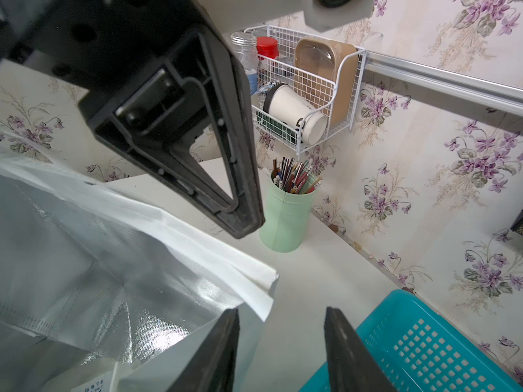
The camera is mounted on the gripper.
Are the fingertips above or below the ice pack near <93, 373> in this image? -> above
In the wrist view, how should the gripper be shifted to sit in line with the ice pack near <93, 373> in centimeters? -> left by 22.3 cm, down by 20.7 cm
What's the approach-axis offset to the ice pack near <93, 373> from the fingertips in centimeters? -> 8.1 cm
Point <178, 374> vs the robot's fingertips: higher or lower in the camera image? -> lower
